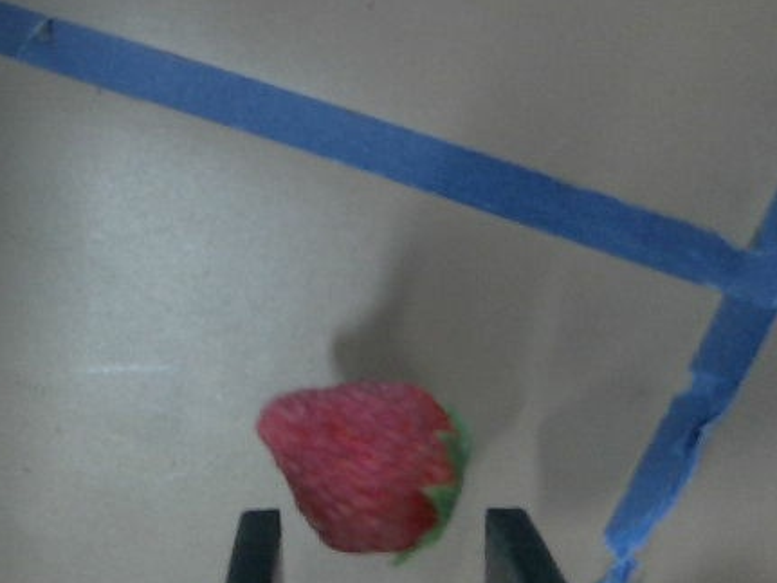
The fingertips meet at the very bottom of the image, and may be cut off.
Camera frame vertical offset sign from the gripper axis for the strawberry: Up
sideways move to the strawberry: Left: 4 mm
